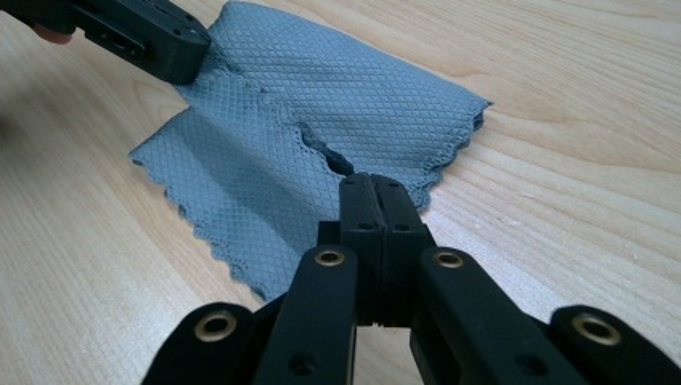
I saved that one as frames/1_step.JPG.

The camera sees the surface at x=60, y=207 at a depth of 166 millimetres.
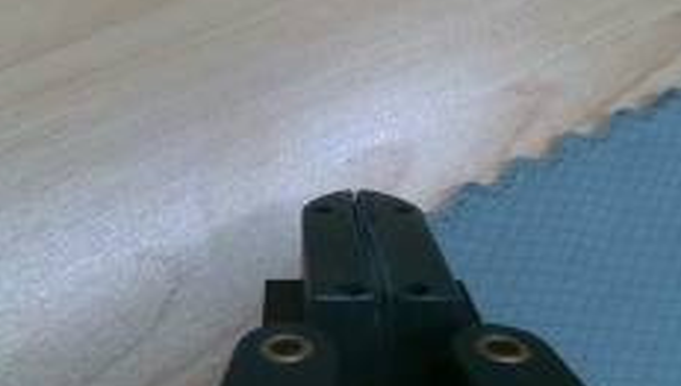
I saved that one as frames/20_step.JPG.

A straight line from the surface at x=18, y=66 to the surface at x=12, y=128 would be 14 millimetres long.
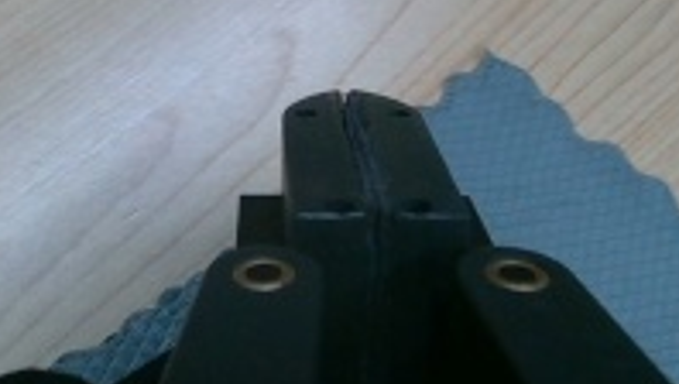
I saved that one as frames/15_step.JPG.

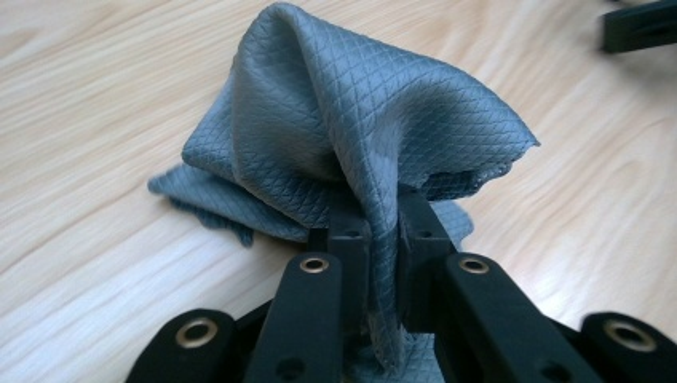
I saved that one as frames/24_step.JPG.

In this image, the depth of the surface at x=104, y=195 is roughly 123 millimetres.
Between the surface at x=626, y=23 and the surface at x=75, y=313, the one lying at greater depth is the surface at x=626, y=23.
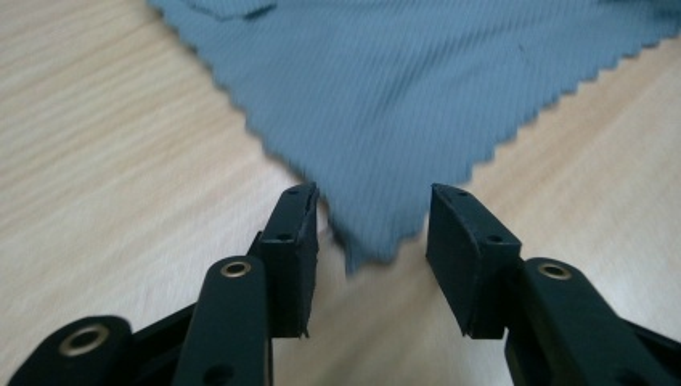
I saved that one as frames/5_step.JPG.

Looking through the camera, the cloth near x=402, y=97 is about 142 millimetres away.
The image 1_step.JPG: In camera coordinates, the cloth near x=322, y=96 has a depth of 140 millimetres.
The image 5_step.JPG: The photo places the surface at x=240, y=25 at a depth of 164 millimetres.
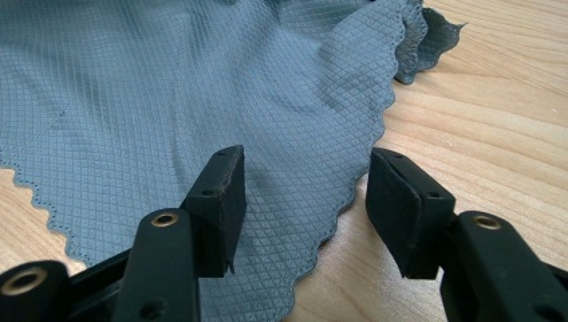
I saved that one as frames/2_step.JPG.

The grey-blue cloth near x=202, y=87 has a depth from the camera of 138 millimetres.
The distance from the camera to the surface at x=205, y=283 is 93 millimetres.
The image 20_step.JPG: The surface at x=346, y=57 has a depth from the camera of 137 millimetres.
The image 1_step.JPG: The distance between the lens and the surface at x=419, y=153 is 140 millimetres.
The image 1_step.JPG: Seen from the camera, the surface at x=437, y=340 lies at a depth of 67 millimetres.
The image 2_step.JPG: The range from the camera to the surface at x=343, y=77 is 129 millimetres.
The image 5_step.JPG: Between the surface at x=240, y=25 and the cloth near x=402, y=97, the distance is 86 millimetres.
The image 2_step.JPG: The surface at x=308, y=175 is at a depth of 115 millimetres.
